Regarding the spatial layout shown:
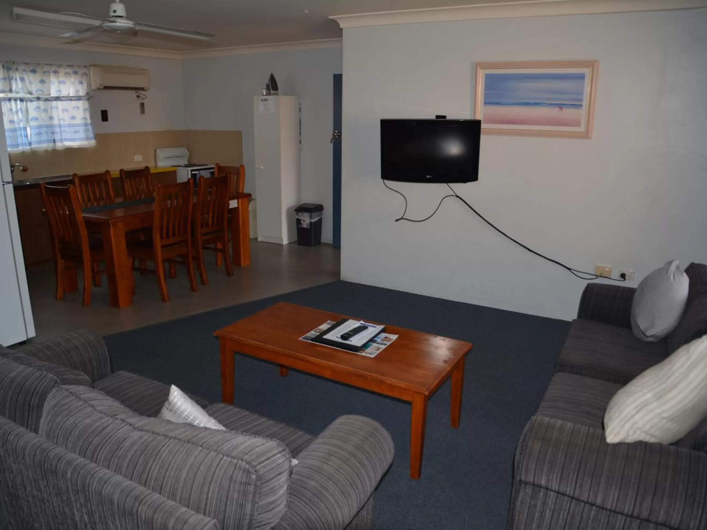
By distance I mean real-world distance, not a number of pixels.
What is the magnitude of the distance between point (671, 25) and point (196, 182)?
4742mm

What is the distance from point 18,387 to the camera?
1596 mm

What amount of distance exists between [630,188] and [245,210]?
134 inches

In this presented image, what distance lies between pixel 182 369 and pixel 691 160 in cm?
356

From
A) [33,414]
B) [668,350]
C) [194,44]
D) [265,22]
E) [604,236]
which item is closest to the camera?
[33,414]

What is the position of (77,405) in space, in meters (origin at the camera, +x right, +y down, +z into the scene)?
(-0.71, 0.36, 1.44)

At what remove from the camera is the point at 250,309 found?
443 cm

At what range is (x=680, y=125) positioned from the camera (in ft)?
12.3

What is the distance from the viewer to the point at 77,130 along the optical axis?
6.25m

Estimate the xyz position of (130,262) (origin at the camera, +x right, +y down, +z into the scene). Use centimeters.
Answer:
(-186, -2, 469)

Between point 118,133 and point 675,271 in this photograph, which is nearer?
point 675,271

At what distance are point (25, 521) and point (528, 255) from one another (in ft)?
12.3

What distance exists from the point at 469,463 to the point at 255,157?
16.0ft

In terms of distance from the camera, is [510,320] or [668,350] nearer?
[668,350]

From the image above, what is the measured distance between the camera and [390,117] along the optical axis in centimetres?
468

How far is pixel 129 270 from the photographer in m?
4.57

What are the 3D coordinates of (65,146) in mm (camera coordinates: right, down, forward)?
(-3171, -1308, 6177)

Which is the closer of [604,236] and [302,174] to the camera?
[604,236]

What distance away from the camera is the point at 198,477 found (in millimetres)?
1209

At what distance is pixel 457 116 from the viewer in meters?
4.42

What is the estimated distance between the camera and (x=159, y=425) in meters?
1.37

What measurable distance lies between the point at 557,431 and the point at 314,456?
30.2 inches

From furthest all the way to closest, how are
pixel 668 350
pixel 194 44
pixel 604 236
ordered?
pixel 194 44, pixel 604 236, pixel 668 350
